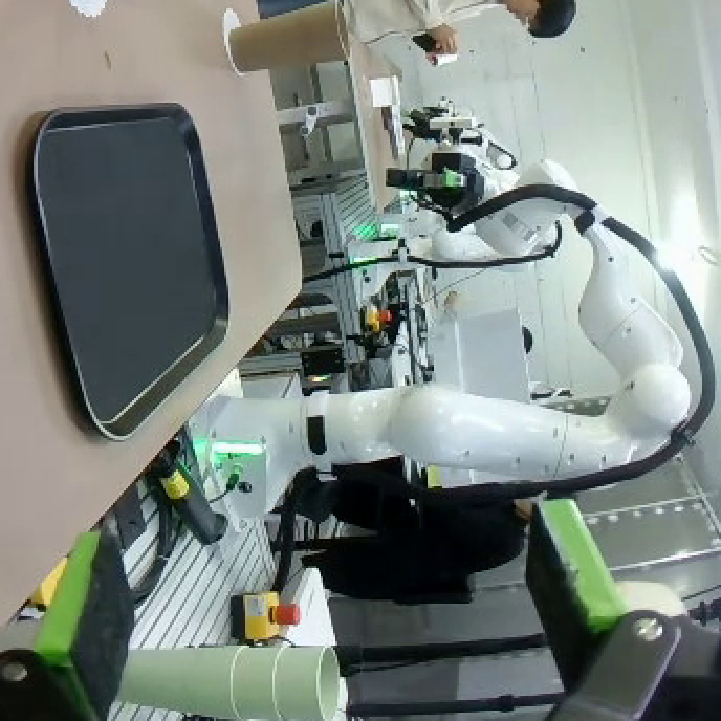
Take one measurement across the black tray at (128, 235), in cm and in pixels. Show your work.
True span ≈ 26.2 cm
Edge pixels: (102, 107), (160, 400)
Span in the image = √((160 - 102)² + (400 - 107)²) = 299 px
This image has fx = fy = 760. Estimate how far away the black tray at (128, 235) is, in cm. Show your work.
Distance = focal length · true span / span in the image = 760 · 26.2 / 299 = 66.6 cm
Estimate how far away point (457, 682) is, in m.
3.46
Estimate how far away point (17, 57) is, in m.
0.51
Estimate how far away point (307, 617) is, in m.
1.22
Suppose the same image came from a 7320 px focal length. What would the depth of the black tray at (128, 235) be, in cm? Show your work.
Distance = focal length · true span / span in the image = 7320 · 26.2 / 299 = 641.4 cm
